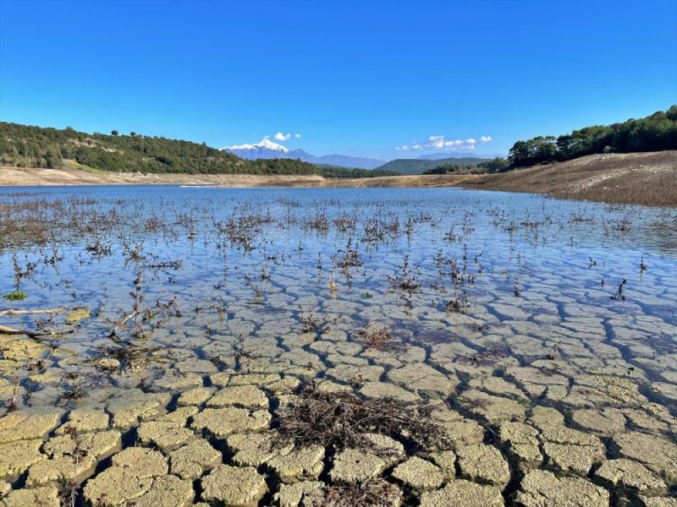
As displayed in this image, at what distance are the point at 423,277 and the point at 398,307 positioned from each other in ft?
9.11

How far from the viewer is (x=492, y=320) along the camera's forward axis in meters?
8.16

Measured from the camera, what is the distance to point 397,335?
295 inches

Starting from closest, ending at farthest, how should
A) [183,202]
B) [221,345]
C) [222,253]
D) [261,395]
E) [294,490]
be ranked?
[294,490], [261,395], [221,345], [222,253], [183,202]

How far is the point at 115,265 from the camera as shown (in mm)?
13297

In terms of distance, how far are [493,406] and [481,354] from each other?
152 centimetres

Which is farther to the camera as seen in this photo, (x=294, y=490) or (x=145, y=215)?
(x=145, y=215)

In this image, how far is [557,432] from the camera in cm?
471

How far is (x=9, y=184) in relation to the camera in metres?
78.0

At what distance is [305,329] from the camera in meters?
7.76

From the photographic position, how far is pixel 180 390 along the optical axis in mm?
5754

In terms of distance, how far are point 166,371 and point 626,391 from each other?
6076mm

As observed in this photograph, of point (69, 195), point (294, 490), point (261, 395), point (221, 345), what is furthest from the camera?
point (69, 195)

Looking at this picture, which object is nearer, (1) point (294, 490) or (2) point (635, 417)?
(1) point (294, 490)

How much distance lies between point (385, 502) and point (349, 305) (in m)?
5.64

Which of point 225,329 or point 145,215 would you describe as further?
point 145,215

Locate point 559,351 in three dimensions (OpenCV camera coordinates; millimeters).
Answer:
(3388, 1496, 6789)

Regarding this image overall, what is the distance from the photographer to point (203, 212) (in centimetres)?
3056

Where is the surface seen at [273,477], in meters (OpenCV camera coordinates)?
(-0.59, 2.06, 4.06)

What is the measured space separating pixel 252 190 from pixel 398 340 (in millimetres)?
71261

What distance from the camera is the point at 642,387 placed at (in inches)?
221

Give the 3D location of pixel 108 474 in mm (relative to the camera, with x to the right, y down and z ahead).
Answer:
(-2117, 2039, 4086)

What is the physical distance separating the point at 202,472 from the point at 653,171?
45.0 metres
